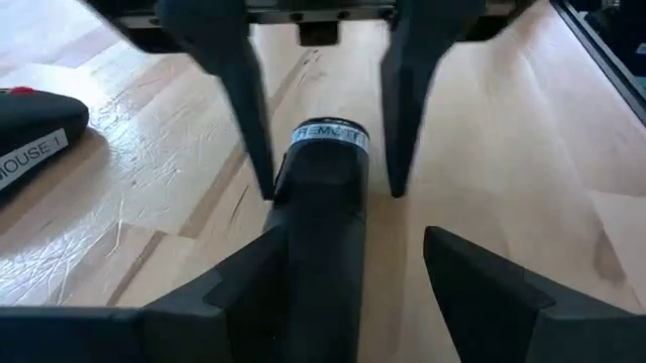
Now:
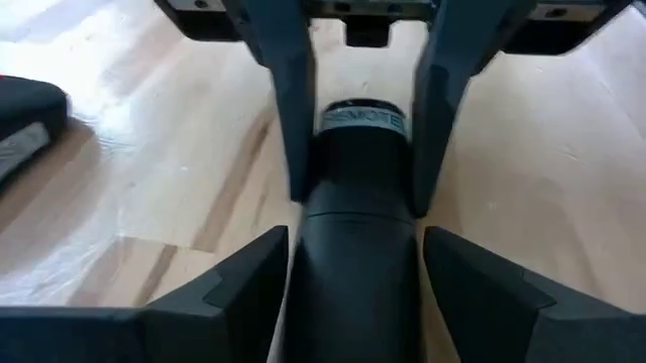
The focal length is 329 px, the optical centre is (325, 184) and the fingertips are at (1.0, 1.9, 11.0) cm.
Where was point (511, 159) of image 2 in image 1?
[458, 176]
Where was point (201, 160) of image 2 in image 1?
[194, 165]
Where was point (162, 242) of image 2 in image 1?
[153, 228]
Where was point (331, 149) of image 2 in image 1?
[302, 158]
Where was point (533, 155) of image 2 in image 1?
[478, 173]
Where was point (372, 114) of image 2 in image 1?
[339, 130]
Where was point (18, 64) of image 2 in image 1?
[50, 82]
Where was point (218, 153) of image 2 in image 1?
[209, 160]
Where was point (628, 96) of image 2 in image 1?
[563, 117]
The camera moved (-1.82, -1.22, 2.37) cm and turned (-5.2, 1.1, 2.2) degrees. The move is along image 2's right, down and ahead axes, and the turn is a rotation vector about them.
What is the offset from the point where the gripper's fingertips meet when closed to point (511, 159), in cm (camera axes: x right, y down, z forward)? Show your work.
Same point in image 1: (458, 176)
Lens distortion: small
With the camera's turn undone = (458, 176) rotated by (5.2, -1.1, -2.2) degrees = (451, 141)
Disparity in x = 451 - 511 = -60 px
Pixels from centre = 451 - 325 = 126 px
Depth = (focal length * move right - pixels from centre * move ahead) / disparity = (329 * (-1.82) - 126 * 2.37) / (-60) = (-598.78 - 298.62) / (-60) = -897.4 / (-60) = 15.0 cm
Right of the camera = (x - centre x) * depth / focal length = (511 - 325) * 15.0 / 329 = 8.5 cm
Down from the camera = (y - centre y) * depth / focal length = (159 - 184) * 15.0 / 329 = -1.1 cm
Offset = (right, down, depth) - fingertips = (8.5, -1.1, 15.0) - (1.0, 1.9, 11.0) = (7.5, -3.0, 4.0) cm
Between the fingers? no
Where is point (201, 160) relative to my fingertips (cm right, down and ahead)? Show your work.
Same point in image 1: (194, 165)
Lens distortion: small
With the camera's turn undone = (194, 165) rotated by (5.2, -1.1, -2.2) degrees = (184, 140)
Disparity in y = 140 - 160 = -20 px
Pixels from centre = 140 - 184 = -44 px
Depth = (focal length * move down - pixels from centre * move ahead) / disparity = (329 * (-1.22) - (-44) * 2.37) / (-20) = (-401.38 - (-104.28)) / (-20) = -297.1 / (-20) = 14.9 cm
Right of the camera = (x - centre x) * depth / focal length = (201 - 325) * 14.9 / 329 = -5.6 cm
Down from the camera = (y - centre y) * depth / focal length = (160 - 184) * 14.9 / 329 = -1.1 cm
Offset = (right, down, depth) - fingertips = (-5.6, -1.1, 14.9) - (1.0, 1.9, 11.0) = (-6.6, -3.0, 3.9) cm
Between the fingers? no
